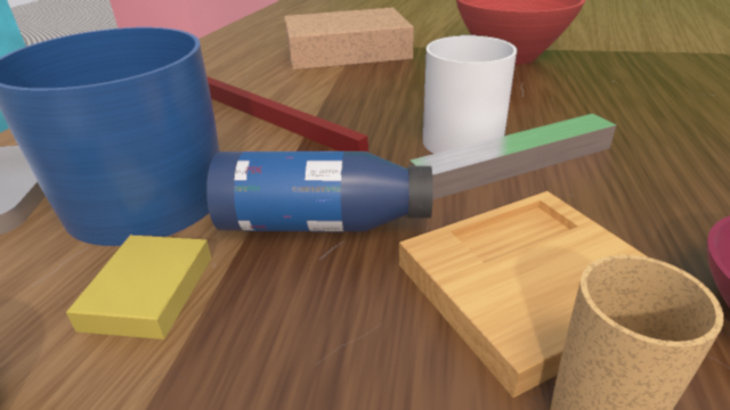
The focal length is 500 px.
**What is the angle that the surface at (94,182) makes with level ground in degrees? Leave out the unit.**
88

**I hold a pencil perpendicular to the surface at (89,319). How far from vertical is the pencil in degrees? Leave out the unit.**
88

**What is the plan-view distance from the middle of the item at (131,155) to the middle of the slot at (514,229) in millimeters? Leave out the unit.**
234

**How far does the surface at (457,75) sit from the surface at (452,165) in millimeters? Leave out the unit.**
61

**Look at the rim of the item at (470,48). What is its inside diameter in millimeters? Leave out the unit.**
58

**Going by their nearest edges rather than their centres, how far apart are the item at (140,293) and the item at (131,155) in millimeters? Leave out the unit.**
9

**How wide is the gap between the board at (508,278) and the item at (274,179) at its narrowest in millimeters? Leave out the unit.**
11

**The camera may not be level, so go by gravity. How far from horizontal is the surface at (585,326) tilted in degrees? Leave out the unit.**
89

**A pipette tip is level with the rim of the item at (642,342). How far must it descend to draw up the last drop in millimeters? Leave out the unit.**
65

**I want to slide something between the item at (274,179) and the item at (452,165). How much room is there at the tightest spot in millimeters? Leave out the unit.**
10

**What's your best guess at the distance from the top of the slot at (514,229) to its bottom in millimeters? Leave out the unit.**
5

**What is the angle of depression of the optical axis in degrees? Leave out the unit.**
34

